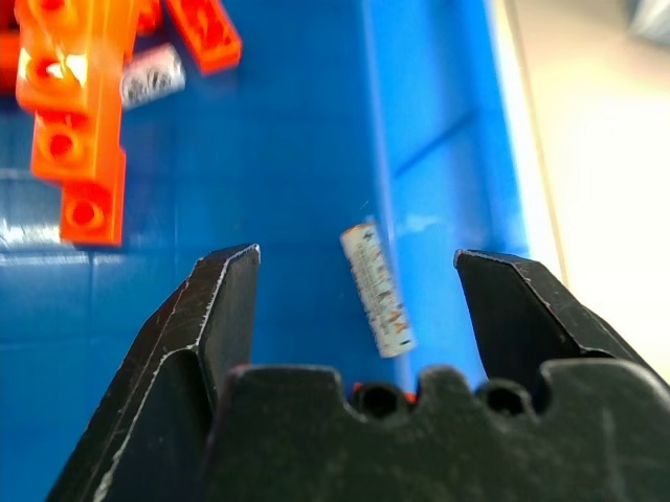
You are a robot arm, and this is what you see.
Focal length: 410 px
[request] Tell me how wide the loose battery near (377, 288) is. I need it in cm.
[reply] 1.3 centimeters
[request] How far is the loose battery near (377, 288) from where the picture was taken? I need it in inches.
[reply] 6.0 inches
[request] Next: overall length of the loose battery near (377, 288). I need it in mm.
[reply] 50 millimeters
